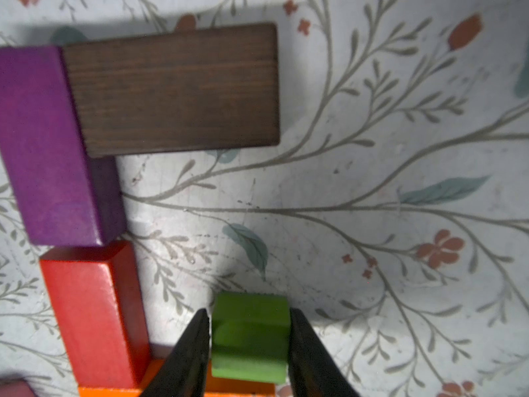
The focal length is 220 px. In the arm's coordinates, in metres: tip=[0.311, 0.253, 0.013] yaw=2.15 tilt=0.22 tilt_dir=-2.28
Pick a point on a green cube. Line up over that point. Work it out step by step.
Green cube: pixel (249, 336)
Spot straight below the gripper: (252, 321)
Offset right in the image ≈ 0.000 m
Offset up in the image ≈ 0.004 m
Image right, in the arm's axes = (cos(yaw), sin(yaw)) = (cos(2.15), sin(2.15)) = (-0.547, 0.837)
Image up, in the arm's axes = (-sin(yaw), cos(yaw)) = (-0.837, -0.547)
Move = offset right · image right + offset up · image up = 0.000 · (-0.547, 0.837) + 0.004 · (-0.837, -0.547) = (-0.003, -0.002) m
New position = tip + move = (0.311, 0.253) + (-0.003, -0.002) = (0.308, 0.251) m
Length of the move = √((-0.003)² + (-0.002)²) = 0.004 m
Already lined up (within 0.02 m)? 0.004 < 0.02, so yes
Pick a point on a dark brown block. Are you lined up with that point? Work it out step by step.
Dark brown block: pixel (170, 88)
Spot straight below the gripper: (252, 321)
Offset right in the image ≈ -0.023 m
Offset up in the image ≈ 0.083 m
Image right, in the arm's axes = (cos(yaw), sin(yaw)) = (cos(2.15), sin(2.15)) = (-0.547, 0.837)
Image up, in the arm's axes = (-sin(yaw), cos(yaw)) = (-0.837, -0.547)
Move = offset right · image right + offset up · image up = -0.023 · (-0.547, 0.837) + 0.083 · (-0.837, -0.547) = (-0.057, -0.065) m
New position = tip + move = (0.311, 0.253) + (-0.057, -0.065) = (0.254, 0.188) m
Length of the move = √((-0.057)² + (-0.065)²) = 0.086 m
Lined up (within 0.02 m)? 0.086 ≥ 0.02, so no
